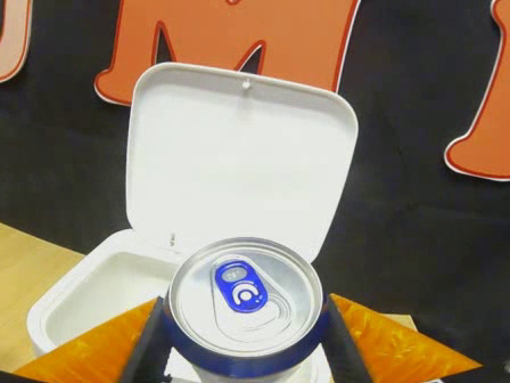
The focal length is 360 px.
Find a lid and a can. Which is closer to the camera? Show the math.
Lid: pixel (239, 144), depth ≈ 30.0 cm
Can: pixel (244, 294), depth ≈ 11.8 cm
Compare the depths: 11.8 < 30.0
Closer to the camera: can
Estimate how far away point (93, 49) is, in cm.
47.0
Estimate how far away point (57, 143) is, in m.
0.55
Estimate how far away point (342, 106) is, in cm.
27.2
